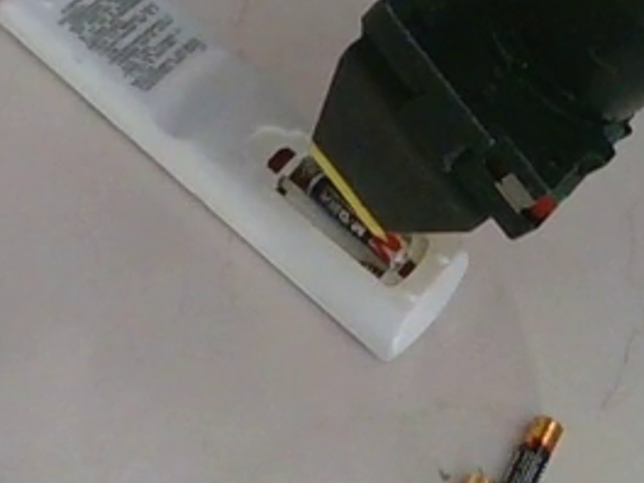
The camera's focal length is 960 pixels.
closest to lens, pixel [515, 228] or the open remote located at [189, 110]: pixel [515, 228]
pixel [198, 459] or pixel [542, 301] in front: pixel [198, 459]
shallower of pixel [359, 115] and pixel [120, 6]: pixel [359, 115]
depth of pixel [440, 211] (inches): 10.4
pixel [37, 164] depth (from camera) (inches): 12.3
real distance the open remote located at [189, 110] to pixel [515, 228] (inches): 5.0
